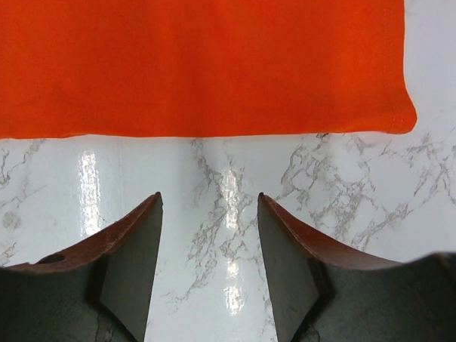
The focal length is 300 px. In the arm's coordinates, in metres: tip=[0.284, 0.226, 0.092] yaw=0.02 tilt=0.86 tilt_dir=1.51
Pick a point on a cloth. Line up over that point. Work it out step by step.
Cloth: at (136, 58)
Spot straight below the gripper: (200, 188)
Offset right in the picture: about -0.046 m
Offset up in the picture: about 0.095 m
Picture right, in the arm's axes = (cos(yaw), sin(yaw)) = (cos(0.02), sin(0.02)) = (1.000, 0.020)
Picture up, in the arm's axes = (-sin(yaw), cos(yaw)) = (-0.020, 1.000)
Move = offset right * picture right + offset up * picture up = -0.046 * (1.000, 0.020) + 0.095 * (-0.020, 1.000) = (-0.048, 0.094) m
New position = tip + move = (0.284, 0.226) + (-0.048, 0.094) = (0.236, 0.320) m
Distance to move = sqrt((-0.048)^2 + 0.094^2) = 0.106 m
Lined up before moving (within 0.02 m)? 0.106 >= 0.02, so no
